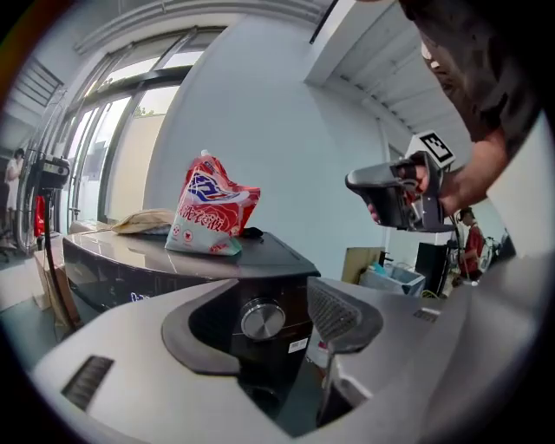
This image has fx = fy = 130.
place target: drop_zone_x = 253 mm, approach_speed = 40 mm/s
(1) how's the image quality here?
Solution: fisheye distortion, dark corners, a bit soft
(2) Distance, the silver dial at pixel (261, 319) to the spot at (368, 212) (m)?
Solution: The spot at (368, 212) lies at a distance from the silver dial at pixel (261, 319) of about 1.446 m.
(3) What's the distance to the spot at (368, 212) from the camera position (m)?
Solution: In this image, the depth of the spot at (368, 212) is roughly 1.191 m.
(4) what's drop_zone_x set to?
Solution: 253 mm
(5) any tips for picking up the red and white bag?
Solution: grip gently, it's soft packaging
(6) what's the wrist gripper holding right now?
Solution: nothing, jaws are open
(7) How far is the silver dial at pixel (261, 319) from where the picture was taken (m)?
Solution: The depth of the silver dial at pixel (261, 319) is 0.158 m.
